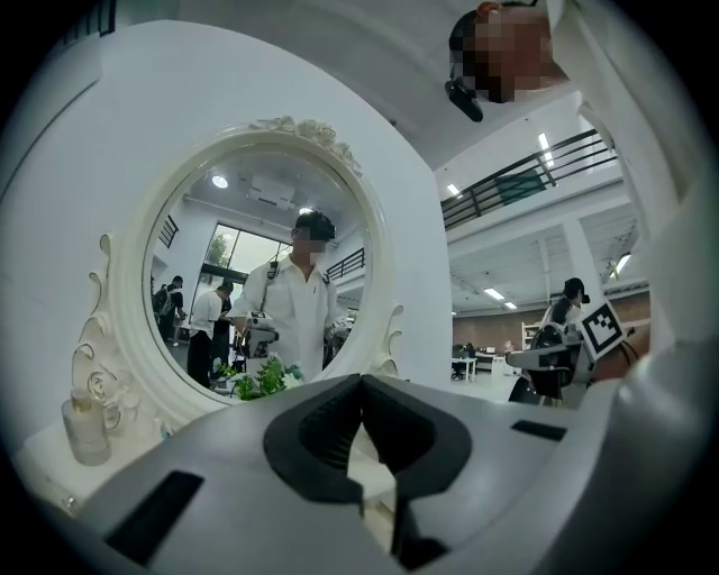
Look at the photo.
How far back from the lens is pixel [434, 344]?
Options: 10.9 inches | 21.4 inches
21.4 inches

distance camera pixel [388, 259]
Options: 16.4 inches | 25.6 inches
16.4 inches

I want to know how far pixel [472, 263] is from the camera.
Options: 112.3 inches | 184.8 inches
112.3 inches

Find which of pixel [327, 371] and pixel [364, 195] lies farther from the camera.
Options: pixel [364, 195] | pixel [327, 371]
pixel [364, 195]

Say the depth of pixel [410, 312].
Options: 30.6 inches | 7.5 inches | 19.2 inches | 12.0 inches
19.2 inches

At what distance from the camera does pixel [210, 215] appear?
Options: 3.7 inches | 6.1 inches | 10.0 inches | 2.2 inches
10.0 inches

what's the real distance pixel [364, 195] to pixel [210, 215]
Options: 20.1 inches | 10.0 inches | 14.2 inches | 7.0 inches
14.2 inches

